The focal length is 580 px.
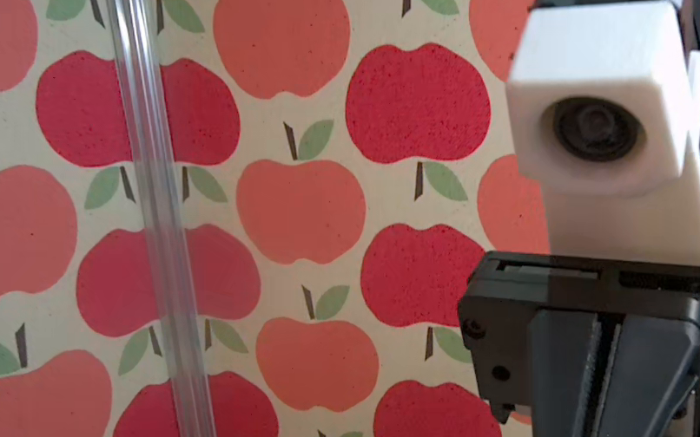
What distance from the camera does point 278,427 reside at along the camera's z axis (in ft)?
2.984

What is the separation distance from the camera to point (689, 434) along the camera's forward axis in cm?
14.0

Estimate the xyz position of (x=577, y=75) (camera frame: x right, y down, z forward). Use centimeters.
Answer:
(4.2, -2.5, 10.5)

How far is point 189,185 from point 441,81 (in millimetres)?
388

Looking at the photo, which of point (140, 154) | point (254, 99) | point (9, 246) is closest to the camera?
point (9, 246)

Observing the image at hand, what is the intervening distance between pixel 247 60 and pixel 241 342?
14.37 inches

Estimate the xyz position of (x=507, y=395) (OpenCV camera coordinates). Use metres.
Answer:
(0.052, 0.056, 0.187)

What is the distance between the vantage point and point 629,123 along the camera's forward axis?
0.352 ft

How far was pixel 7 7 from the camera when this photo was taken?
795 millimetres

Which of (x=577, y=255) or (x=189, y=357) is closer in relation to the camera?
(x=577, y=255)

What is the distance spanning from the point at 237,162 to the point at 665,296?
77.4cm

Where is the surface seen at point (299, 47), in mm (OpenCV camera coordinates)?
(-51, -196, 814)

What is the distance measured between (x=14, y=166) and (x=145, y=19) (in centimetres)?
24.2

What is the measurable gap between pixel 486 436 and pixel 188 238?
0.496 metres

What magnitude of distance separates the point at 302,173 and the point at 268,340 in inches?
9.18

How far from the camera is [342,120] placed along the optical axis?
0.800 m

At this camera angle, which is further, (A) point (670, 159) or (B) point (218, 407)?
(B) point (218, 407)

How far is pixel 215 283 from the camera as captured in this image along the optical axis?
3.030ft

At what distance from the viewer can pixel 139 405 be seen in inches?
35.10

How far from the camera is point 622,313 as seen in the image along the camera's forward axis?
0.143 m

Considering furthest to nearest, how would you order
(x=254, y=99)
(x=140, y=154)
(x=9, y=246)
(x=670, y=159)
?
(x=140, y=154), (x=254, y=99), (x=9, y=246), (x=670, y=159)

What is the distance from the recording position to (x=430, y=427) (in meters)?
0.797
